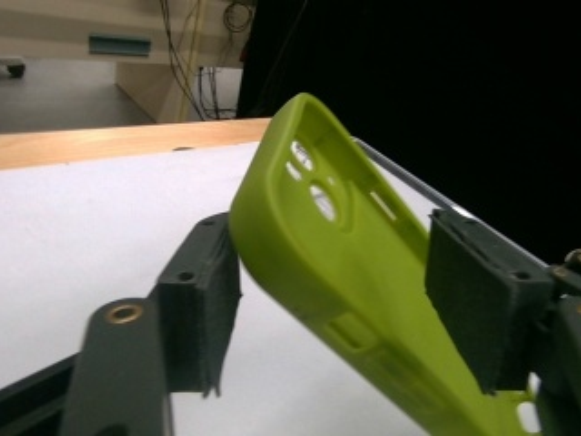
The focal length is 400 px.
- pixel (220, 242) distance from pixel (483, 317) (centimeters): 5.6
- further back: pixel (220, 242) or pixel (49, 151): pixel (49, 151)
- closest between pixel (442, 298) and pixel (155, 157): pixel (442, 298)
